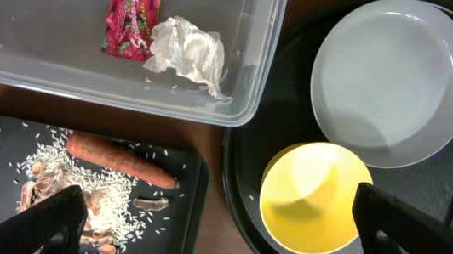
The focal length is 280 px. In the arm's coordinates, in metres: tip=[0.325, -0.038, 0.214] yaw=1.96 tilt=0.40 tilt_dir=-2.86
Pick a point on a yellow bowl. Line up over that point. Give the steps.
Yellow bowl: pixel (315, 172)
Going straight down, the gripper lands at: (211, 119)
Offset right in the image: about 0.122 m
Offset up in the image: about -0.062 m
Image right, in the arm's axes = (cos(yaw), sin(yaw)) = (cos(1.96), sin(1.96)) = (-0.379, 0.925)
Image up, in the arm's axes = (-sin(yaw), cos(yaw)) = (-0.925, -0.379)
Move = offset right * image right + offset up * image up = 0.122 * (-0.379, 0.925) + (-0.062) * (-0.925, -0.379) = (0.011, 0.136) m
New position = tip + move = (0.325, -0.038) + (0.011, 0.136) = (0.336, 0.098) m
Length of the move = sqrt(0.011^2 + 0.136^2) = 0.136 m
Lined up before moving (within 0.02 m)? 0.136 >= 0.02, so no
